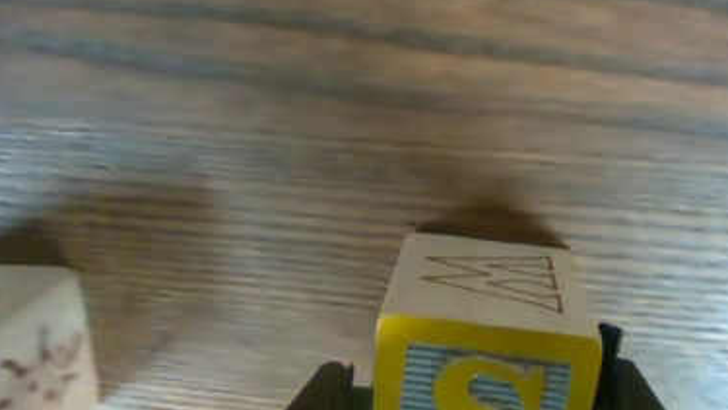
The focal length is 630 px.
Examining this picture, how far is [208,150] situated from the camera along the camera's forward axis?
11.5cm

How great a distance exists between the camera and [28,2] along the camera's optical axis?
0.371 feet

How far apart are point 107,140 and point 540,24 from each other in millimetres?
79

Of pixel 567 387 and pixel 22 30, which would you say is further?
pixel 22 30

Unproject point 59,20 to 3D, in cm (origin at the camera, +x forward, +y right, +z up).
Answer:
(11.3, -5.2, 3.2)

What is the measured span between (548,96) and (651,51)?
1.8 centimetres

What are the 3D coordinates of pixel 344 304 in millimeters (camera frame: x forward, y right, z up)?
(119, -3, -18)

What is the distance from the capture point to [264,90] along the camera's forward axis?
0.361 ft

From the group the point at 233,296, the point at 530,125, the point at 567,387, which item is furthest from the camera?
the point at 233,296

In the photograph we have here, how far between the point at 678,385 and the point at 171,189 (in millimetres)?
100

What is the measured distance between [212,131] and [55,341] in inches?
1.88

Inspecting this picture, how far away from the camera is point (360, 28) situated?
0.340ft

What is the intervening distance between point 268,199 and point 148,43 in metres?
0.03

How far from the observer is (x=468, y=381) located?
8.3 cm

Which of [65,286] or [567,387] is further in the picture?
[65,286]

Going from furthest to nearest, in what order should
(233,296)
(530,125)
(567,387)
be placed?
(233,296) > (530,125) > (567,387)

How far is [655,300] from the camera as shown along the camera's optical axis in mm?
108

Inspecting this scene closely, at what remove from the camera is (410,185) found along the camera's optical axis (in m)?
0.11

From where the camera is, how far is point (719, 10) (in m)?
0.09

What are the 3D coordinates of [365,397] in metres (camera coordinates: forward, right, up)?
(0.086, 0.001, -0.026)

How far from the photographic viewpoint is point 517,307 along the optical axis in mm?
86

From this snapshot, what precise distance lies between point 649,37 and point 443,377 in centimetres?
6.2

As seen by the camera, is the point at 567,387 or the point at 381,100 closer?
the point at 567,387
